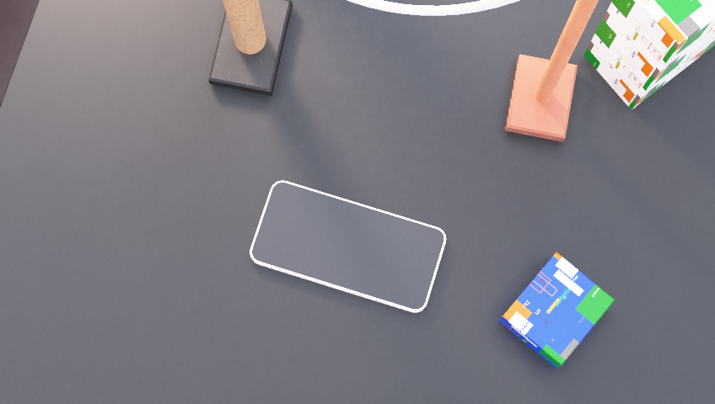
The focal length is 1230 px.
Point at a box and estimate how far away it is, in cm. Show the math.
Pixel: (556, 310)
Edges: (528, 344), (586, 276)
Apparent span = sqrt((586 - 528)^2 + (344 - 276)^2) = 89 px
Real span ≈ 7.4 cm
Distance = focal length * real span / apparent span = 1230 * 7.4 / 89 = 102.3 cm
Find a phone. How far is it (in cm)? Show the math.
Pixel: (348, 246)
Edges: (261, 219), (436, 273)
Apparent span = sqrt((436 - 261)^2 + (273 - 219)^2) = 183 px
Real span ≈ 15.6 cm
Distance = focal length * real span / apparent span = 1230 * 15.6 / 183 = 104.9 cm
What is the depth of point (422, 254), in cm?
104.3
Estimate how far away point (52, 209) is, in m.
1.061
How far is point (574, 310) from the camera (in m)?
1.012
